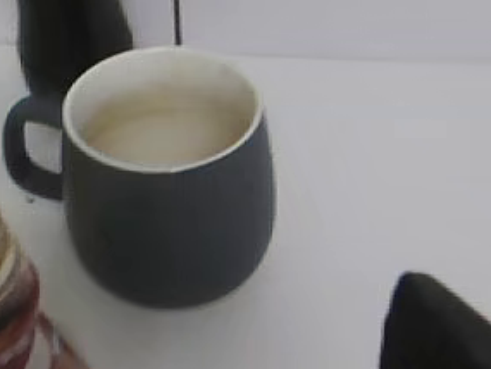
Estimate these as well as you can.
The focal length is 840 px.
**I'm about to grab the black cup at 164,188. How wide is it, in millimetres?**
I'd say 88 millimetres.

